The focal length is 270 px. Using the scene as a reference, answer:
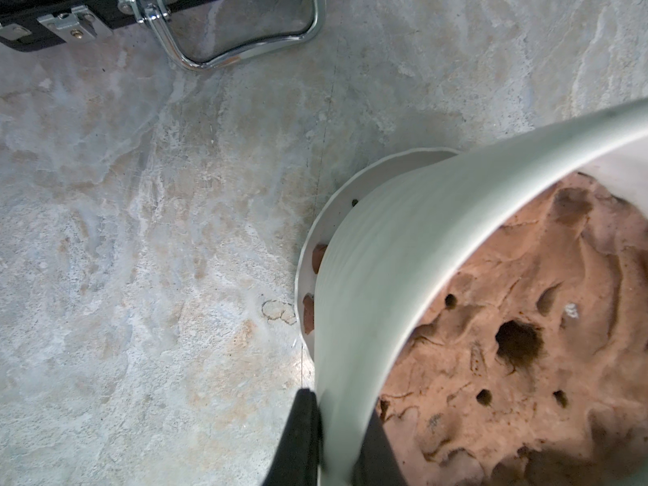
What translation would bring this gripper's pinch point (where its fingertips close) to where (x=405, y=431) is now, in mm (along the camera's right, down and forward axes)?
(28, 17, 9)

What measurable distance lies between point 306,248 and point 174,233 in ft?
0.34

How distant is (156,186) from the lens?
213mm

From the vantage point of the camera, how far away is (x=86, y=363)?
0.23 meters

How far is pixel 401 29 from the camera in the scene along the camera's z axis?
0.21 metres

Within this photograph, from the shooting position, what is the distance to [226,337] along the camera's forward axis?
23.6 cm

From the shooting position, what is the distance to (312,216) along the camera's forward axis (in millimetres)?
225

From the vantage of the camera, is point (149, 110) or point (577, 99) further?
point (577, 99)

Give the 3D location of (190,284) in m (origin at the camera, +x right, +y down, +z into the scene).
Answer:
(-0.108, 0.032, 0.226)

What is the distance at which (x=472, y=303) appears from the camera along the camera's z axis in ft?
0.35

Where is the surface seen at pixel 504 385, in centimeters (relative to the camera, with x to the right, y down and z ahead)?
(7.7, 5.7, 11.2)

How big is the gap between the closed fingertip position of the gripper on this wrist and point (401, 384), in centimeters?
2.7

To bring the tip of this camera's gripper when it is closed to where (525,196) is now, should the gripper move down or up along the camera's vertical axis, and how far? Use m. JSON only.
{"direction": "up", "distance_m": 0.061}

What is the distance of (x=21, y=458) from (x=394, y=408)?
0.33m

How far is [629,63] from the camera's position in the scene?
22.4cm

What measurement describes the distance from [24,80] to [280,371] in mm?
275

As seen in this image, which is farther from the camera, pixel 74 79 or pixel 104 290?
pixel 104 290

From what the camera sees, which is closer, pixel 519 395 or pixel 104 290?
pixel 519 395

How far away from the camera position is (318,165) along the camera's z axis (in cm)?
21.9

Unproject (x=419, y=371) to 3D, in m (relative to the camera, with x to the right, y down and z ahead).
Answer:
(0.038, 0.048, 0.105)

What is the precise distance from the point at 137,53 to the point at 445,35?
0.749 ft

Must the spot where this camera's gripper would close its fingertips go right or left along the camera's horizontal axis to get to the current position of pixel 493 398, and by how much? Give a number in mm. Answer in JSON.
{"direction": "right", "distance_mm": 68}

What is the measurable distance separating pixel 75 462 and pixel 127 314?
0.14 meters

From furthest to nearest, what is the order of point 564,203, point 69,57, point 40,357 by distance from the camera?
point 40,357 → point 69,57 → point 564,203

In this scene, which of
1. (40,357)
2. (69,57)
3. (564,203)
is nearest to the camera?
(564,203)

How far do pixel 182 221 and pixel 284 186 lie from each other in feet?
0.27

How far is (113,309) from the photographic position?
22.5 cm
